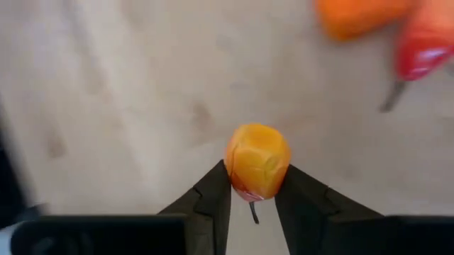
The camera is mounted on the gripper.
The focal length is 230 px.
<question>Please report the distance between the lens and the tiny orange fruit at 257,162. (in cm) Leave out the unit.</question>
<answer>8.4</answer>
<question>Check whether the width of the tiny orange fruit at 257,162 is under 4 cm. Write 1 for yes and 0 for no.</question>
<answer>1</answer>
